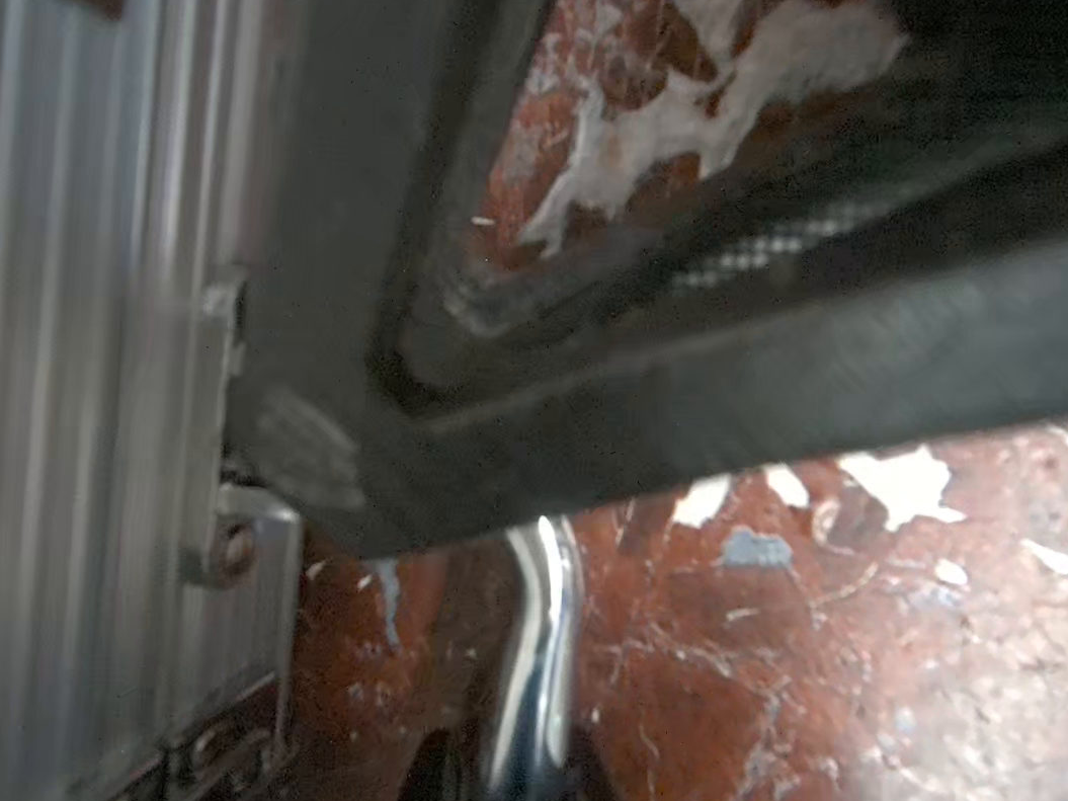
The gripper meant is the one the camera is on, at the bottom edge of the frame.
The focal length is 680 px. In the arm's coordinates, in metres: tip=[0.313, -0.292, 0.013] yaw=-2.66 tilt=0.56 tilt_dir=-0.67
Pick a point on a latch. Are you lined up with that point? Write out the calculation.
Latch: at (169, 789)
Where the gripper would land: (507, 767)
Offset right in the image ≈ -0.031 m
Offset up in the image ≈ 0.007 m (measured parallel to the ground, though from here the point appears below the landing spot)
Image right, in the arm's axes = (cos(yaw), sin(yaw)) = (cos(-2.66), sin(-2.66)) = (-0.886, -0.463)
Image up, in the arm's axes = (-sin(yaw), cos(yaw)) = (0.463, -0.886)
Move = offset right × image right + offset up × image up = -0.031 × (-0.886, -0.463) + 0.007 × (0.463, -0.886) = (0.031, 0.008) m
New position = tip + move = (0.313, -0.292) + (0.031, 0.008) = (0.344, -0.284) m
Length of the move = √(0.031² + 0.008²) = 0.032 m
Lined up (within 0.02 m)? 0.032 ≥ 0.02, so no
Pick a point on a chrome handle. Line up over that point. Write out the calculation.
Chrome handle: at (531, 672)
Where the gripper would land: (507, 767)
Offset right in the image ≈ 0.007 m
Offset up in the image ≈ 0.017 m
Image right, in the arm's axes = (cos(yaw), sin(yaw)) = (cos(-2.66), sin(-2.66)) = (-0.886, -0.463)
Image up, in the arm's axes = (-sin(yaw), cos(yaw)) = (0.463, -0.886)
Move = offset right × image right + offset up × image up = 0.007 × (-0.886, -0.463) + 0.017 × (0.463, -0.886) = (0.002, -0.018) m
New position = tip + move = (0.313, -0.292) + (0.002, -0.018) = (0.315, -0.310) m
Length of the move = √(0.002² + (-0.018)²) = 0.018 m
Lined up before the move (within 0.02 m)? 0.018 < 0.02, so yes
